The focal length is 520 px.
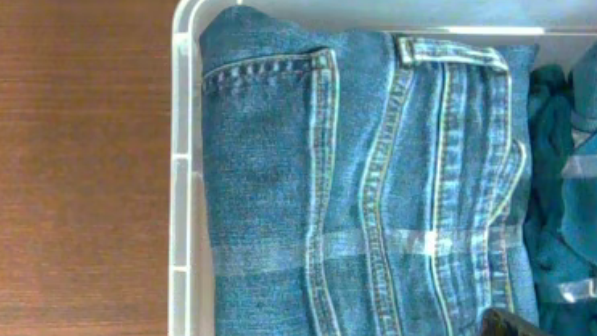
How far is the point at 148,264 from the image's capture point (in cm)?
36.2

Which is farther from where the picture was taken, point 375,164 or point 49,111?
point 49,111

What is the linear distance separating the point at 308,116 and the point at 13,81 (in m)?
0.25

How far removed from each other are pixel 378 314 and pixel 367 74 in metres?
0.12

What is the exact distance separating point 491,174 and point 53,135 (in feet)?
0.95

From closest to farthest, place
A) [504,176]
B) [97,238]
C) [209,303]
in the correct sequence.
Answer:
[209,303]
[504,176]
[97,238]

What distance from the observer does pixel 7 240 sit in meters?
0.35

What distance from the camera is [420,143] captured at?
27.9 cm

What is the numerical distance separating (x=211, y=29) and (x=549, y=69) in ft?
0.68

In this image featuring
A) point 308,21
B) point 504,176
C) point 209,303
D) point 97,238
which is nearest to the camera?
point 209,303

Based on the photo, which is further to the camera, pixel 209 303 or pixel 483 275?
pixel 483 275

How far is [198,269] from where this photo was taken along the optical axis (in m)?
0.24

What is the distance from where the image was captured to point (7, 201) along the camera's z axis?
13.82 inches

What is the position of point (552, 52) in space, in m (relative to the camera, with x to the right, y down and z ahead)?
(0.146, -0.067, 0.322)

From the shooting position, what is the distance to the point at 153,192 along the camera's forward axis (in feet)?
1.21

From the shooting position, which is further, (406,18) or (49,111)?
(49,111)

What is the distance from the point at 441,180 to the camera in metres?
0.28

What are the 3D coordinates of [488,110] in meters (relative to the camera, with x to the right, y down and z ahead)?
(0.097, -0.030, 0.284)

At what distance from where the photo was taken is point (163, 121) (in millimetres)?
373

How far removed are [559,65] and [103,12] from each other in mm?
308

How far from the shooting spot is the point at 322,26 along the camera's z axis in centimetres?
27.7

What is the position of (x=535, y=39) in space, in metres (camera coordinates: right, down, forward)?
(0.132, -0.073, 0.311)

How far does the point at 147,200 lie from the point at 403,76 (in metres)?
0.20
